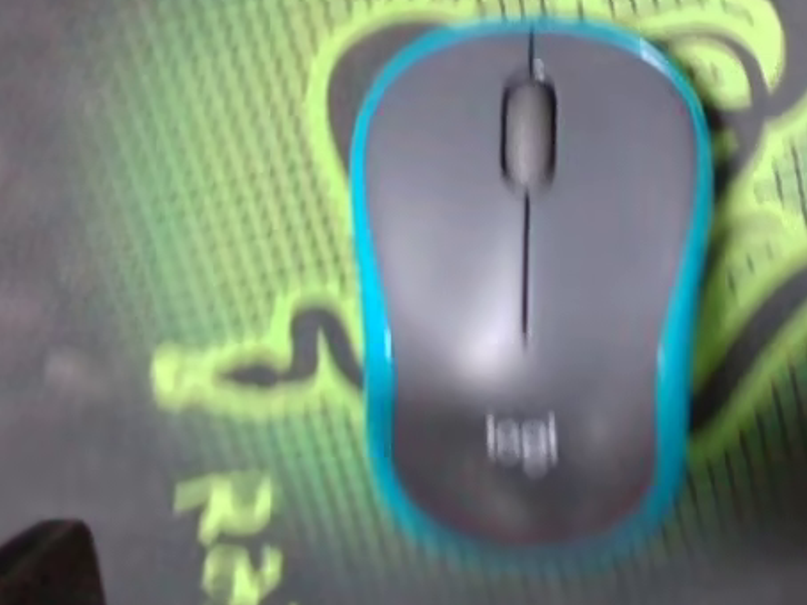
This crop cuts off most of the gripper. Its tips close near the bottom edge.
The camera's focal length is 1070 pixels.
Straight-line range from the fingertips to the mouse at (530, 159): 68 millimeters.
